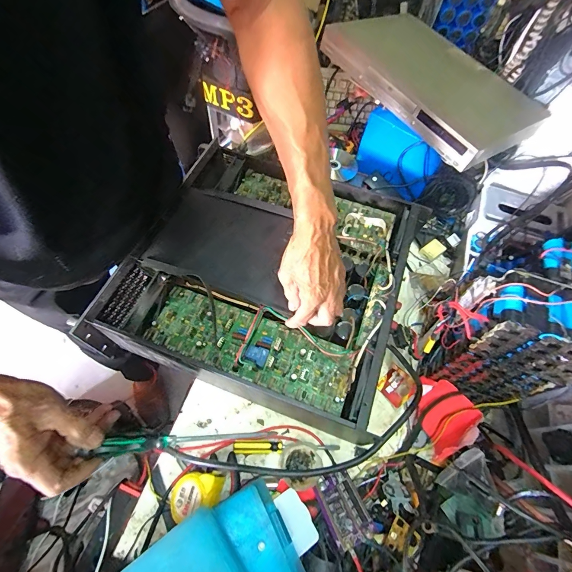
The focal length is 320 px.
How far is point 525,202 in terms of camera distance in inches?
26.67

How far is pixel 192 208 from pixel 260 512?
49.1cm

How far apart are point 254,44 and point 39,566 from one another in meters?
0.82

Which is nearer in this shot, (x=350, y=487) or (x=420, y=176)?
(x=350, y=487)

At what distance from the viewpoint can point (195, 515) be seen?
1.296ft

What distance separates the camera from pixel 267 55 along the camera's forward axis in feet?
1.09

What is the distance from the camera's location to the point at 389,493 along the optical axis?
0.47m

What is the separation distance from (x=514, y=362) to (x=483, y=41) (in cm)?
86.1

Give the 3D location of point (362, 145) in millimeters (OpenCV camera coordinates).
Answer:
(179, -333, 771)

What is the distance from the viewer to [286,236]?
576 millimetres

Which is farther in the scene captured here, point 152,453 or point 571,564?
point 152,453

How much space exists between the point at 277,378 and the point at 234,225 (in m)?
0.28

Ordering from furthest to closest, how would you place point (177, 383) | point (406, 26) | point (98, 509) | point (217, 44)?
point (177, 383) → point (217, 44) → point (406, 26) → point (98, 509)

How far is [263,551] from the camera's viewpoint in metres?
0.40

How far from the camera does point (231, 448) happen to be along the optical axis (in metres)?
0.52

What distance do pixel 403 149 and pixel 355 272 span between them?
30.9 cm

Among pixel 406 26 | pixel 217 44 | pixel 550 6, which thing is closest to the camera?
pixel 550 6

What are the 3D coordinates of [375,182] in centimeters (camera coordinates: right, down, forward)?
(21.2, -24.7, 77.5)

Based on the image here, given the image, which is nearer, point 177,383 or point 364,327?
point 364,327

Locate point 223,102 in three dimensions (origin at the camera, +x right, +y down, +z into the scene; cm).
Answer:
(-19.0, -55.8, 98.1)

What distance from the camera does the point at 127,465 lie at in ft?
2.11

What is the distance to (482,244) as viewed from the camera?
2.160 feet

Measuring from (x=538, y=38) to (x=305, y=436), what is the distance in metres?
0.85
